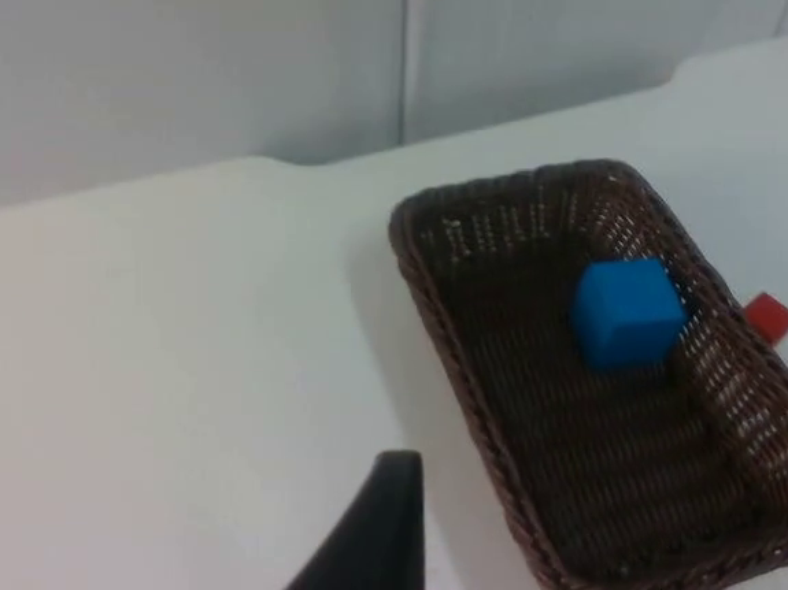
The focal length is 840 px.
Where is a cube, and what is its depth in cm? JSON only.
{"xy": [626, 312], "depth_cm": 51.5}
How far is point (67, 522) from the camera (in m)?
0.472
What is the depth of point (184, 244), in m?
0.611
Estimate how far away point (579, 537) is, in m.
0.476
